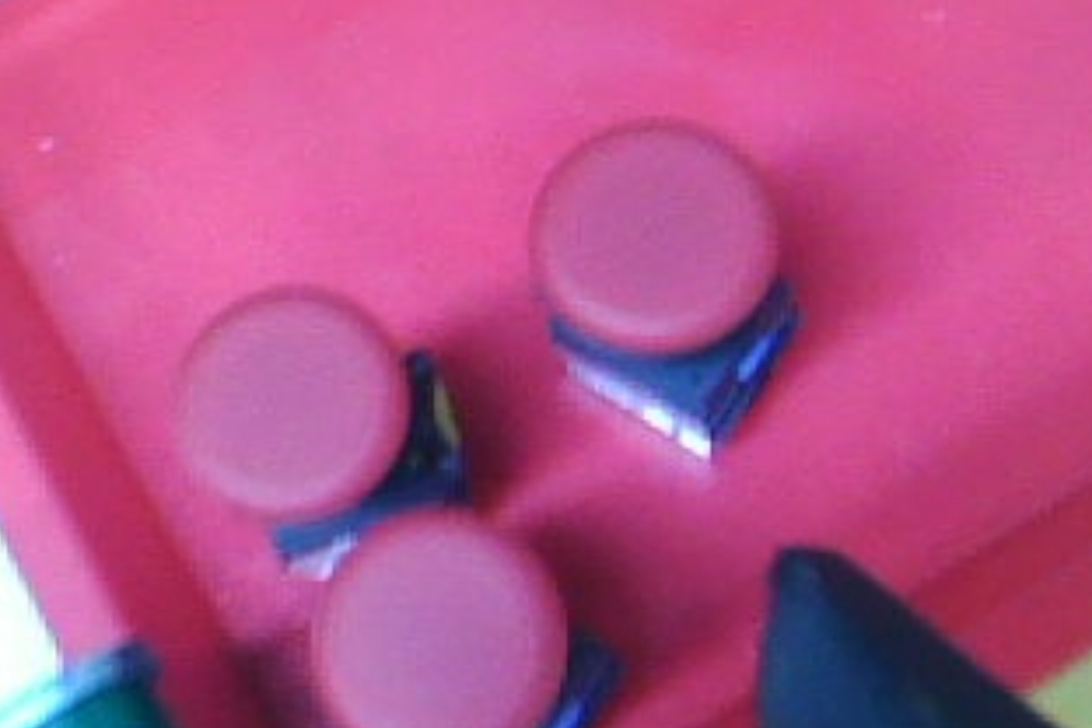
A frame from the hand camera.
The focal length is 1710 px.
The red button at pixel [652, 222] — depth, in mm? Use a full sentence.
The red button at pixel [652, 222] has a depth from the camera of 261 millimetres.
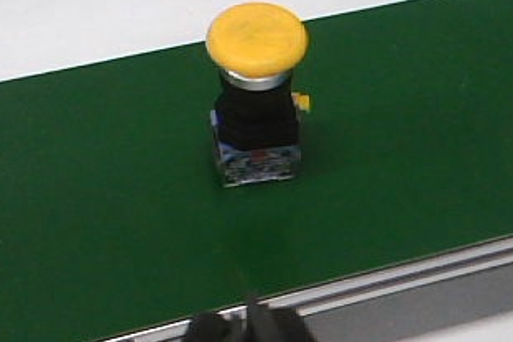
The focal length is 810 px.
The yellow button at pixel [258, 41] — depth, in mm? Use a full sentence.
The yellow button at pixel [258, 41] has a depth from the camera of 300 millimetres.
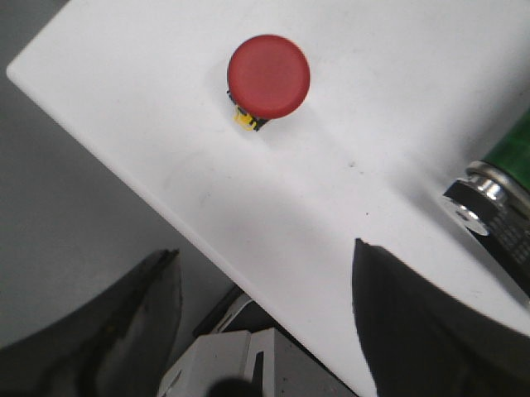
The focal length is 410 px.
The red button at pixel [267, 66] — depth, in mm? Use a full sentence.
The red button at pixel [267, 66] has a depth from the camera of 188 millimetres.
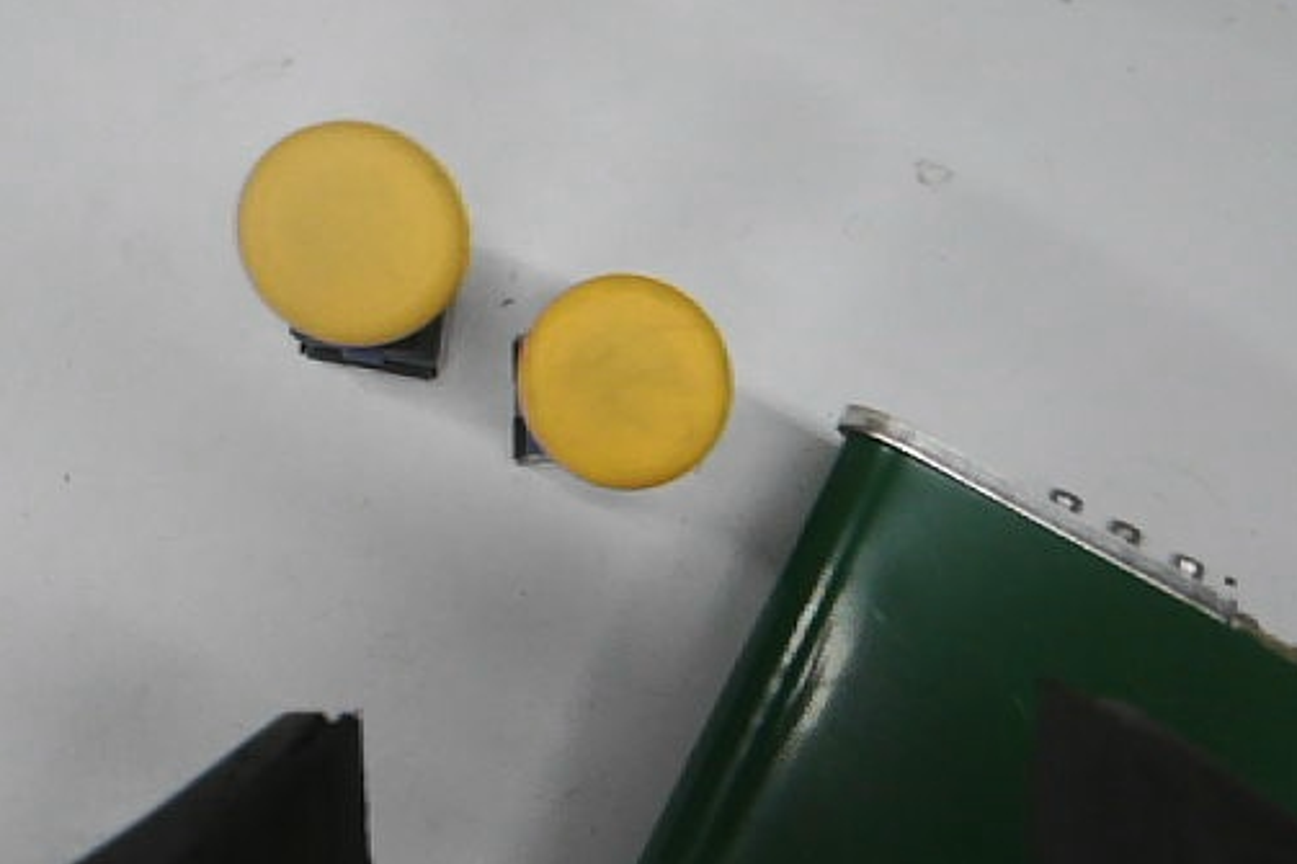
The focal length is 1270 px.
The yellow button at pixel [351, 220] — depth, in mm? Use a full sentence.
The yellow button at pixel [351, 220] has a depth from the camera of 218 millimetres.
